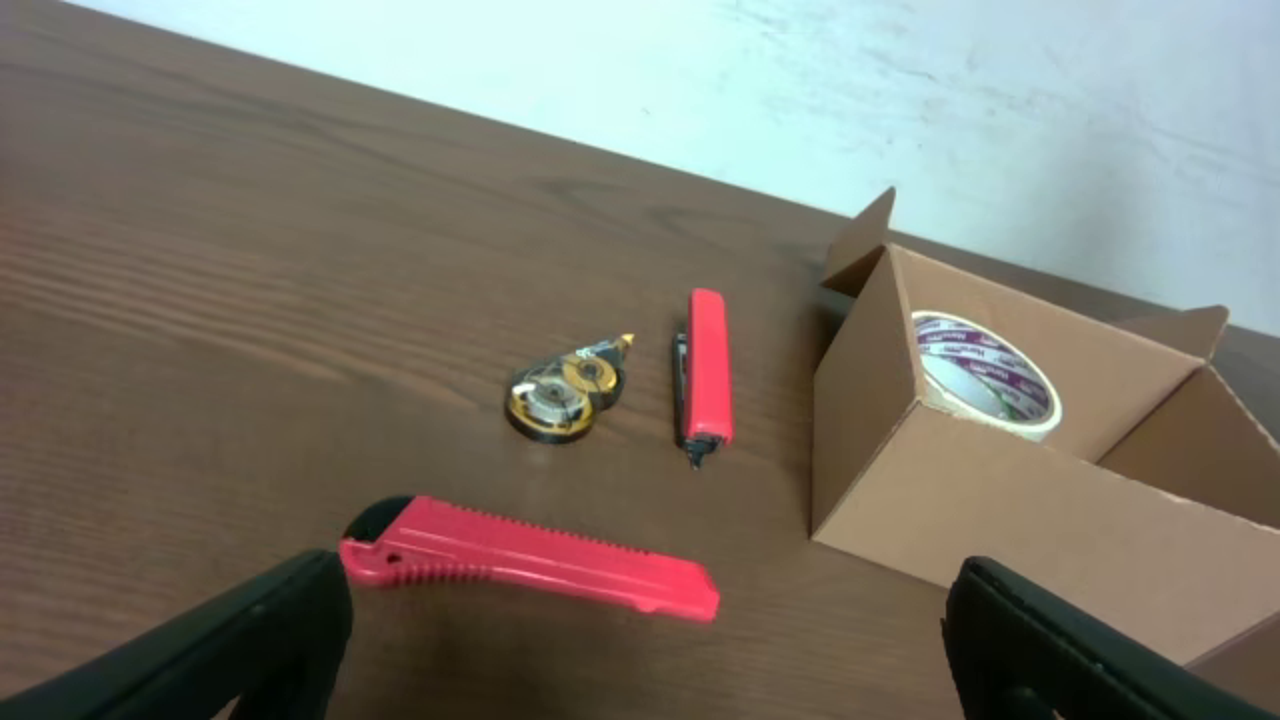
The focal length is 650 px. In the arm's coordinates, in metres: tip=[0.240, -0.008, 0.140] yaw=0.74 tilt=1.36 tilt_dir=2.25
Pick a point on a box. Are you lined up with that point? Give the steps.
Box: at (1127, 509)
Spot straight below the gripper: below the picture
Gap right in the picture: about 0.210 m
Gap up in the picture: about 0.105 m
Picture right, in the arm's axes = (cos(yaw), sin(yaw)) = (cos(0.74), sin(0.74)) = (0.738, 0.674)
Picture up, in the arm's axes = (-sin(yaw), cos(yaw)) = (-0.674, 0.738)
Move = gap right * picture right + gap up * picture up = 0.210 * (0.738, 0.674) + 0.105 * (-0.674, 0.738) = (0.084, 0.219) m
New position = tip + move = (0.240, -0.008) + (0.084, 0.219) = (0.324, 0.211) m
Distance to move = sqrt(0.084^2 + 0.219^2) = 0.235 m
Lined up (within 0.02 m)? 0.235 >= 0.02, so no
